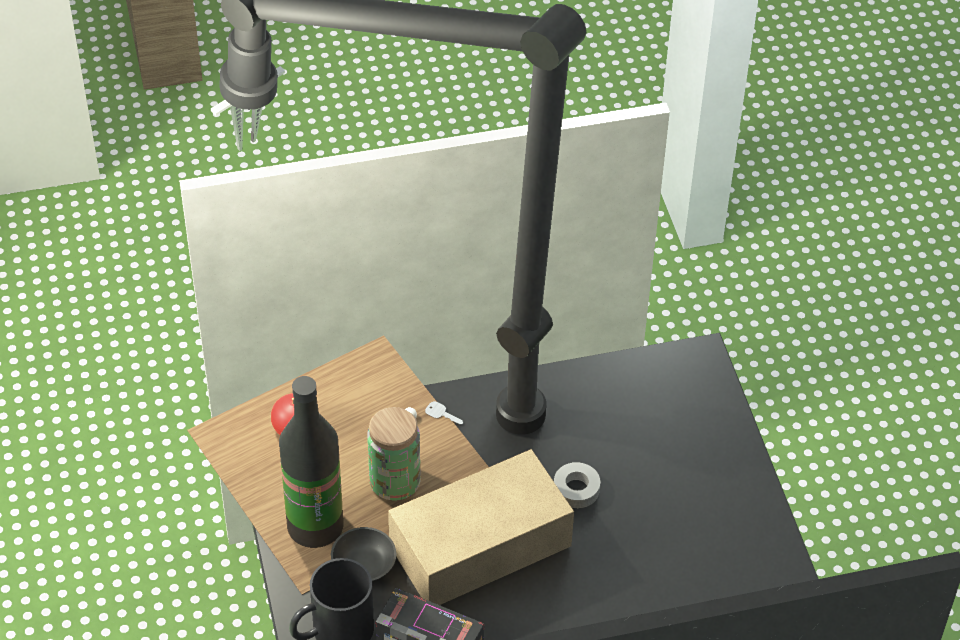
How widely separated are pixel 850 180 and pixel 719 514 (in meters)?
1.636

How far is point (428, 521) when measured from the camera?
110.94 inches

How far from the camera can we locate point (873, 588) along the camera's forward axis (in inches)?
92.55

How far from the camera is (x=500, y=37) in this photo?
2.496 meters

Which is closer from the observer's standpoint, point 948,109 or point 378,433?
point 378,433

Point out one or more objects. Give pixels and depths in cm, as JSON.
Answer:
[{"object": "bowl", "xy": [366, 550], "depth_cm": 288.0}]

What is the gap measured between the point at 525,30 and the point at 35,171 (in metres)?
2.078

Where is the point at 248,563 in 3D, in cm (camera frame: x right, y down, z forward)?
(-40.5, 42.6, 379.7)

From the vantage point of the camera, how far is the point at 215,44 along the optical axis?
15.252 ft

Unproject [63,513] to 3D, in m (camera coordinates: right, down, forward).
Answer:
(-0.742, 0.345, 3.860)

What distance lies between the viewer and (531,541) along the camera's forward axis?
2832 mm

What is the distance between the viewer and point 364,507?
2.930m

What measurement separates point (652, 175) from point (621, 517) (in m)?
0.647

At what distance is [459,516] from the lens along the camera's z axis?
2.823 m

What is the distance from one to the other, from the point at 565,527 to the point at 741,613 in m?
0.553

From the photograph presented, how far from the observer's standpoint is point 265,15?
107.49 inches

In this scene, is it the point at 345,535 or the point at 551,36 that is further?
the point at 345,535

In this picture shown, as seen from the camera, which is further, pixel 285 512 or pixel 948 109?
pixel 948 109
